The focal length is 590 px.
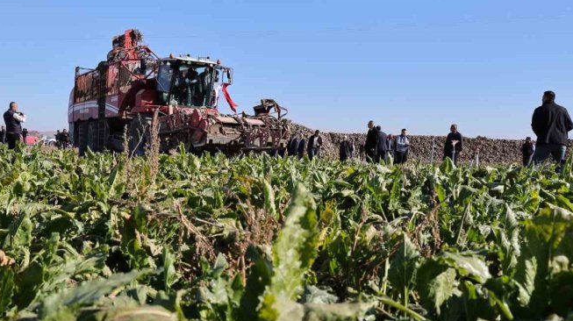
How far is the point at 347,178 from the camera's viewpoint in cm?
566

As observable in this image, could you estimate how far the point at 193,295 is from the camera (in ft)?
6.93

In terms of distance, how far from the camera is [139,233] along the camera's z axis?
118 inches

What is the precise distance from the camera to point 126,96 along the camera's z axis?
22.3m

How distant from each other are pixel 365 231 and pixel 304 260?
1414 mm

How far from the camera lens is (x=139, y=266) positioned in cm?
280

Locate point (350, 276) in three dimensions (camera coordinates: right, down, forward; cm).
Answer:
(29, 52, 263)

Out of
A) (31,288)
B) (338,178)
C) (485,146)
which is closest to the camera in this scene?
(31,288)

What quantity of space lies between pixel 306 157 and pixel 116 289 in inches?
243

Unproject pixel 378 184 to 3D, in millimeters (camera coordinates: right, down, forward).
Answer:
(676, 179, 4366)

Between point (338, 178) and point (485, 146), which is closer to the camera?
point (338, 178)

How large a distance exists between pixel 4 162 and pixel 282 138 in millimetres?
13920

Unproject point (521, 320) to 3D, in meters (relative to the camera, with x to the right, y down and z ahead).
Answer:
(0.62, 0.43, 1.59)

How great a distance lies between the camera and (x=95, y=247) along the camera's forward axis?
299 cm

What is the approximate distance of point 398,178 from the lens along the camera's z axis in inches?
183

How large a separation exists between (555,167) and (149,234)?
6400 millimetres

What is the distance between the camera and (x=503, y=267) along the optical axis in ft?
7.09

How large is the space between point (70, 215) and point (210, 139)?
1538 centimetres

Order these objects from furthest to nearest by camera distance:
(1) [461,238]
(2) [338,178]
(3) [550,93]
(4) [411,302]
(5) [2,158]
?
(3) [550,93], (5) [2,158], (2) [338,178], (1) [461,238], (4) [411,302]

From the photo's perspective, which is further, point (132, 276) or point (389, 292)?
point (389, 292)

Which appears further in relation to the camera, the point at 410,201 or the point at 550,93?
the point at 550,93

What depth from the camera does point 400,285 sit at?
2.11 meters

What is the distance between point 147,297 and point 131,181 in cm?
140
